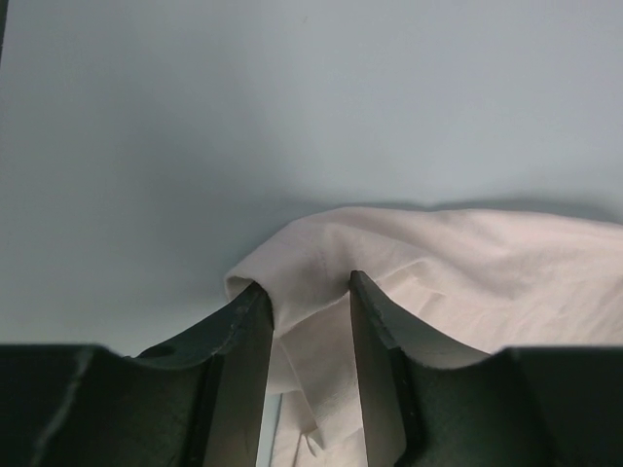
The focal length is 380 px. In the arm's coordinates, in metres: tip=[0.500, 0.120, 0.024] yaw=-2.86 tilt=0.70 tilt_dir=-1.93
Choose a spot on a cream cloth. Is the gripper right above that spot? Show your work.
Cream cloth: at (498, 279)
Going straight down, the gripper lands at: (311, 277)
Gap right in the image ≈ 0.123 m
Gap up in the image ≈ -0.032 m
Image right, in the arm's axes = (cos(yaw), sin(yaw)) = (cos(-2.86), sin(-2.86)) = (-0.961, -0.278)
Image up, in the arm's axes = (-sin(yaw), cos(yaw)) = (0.278, -0.961)
Move = gap right × image right + gap up × image up = 0.123 × (-0.961, -0.278) + (-0.032) × (0.278, -0.961) = (-0.127, -0.003) m
New position = tip + move = (0.500, 0.120) + (-0.127, -0.003) = (0.373, 0.117) m
Distance to move = √((-0.127)² + (-0.003)²) = 0.127 m
Lined up (within 0.02 m)? 0.127 ≥ 0.02, so no
